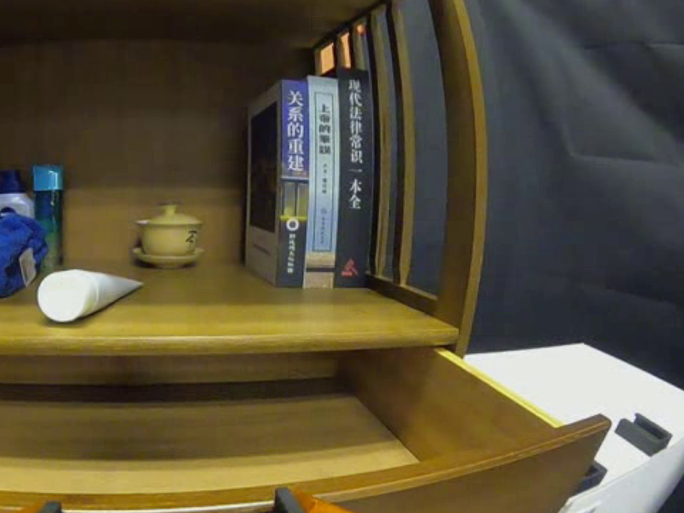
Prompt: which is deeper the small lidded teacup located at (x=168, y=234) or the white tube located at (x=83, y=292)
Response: The small lidded teacup

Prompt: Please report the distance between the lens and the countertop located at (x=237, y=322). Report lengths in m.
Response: Approx. 0.350m

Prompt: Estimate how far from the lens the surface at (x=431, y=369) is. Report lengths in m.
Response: Approx. 0.387m

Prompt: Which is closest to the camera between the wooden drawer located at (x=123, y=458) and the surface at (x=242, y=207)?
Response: The wooden drawer located at (x=123, y=458)

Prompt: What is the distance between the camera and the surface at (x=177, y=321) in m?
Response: Approx. 0.337m

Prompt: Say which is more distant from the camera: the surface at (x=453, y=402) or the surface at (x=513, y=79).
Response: The surface at (x=513, y=79)

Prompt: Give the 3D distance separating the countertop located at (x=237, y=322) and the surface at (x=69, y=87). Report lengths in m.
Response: Approx. 0.504m

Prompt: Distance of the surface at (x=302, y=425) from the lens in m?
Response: Approx. 0.424m

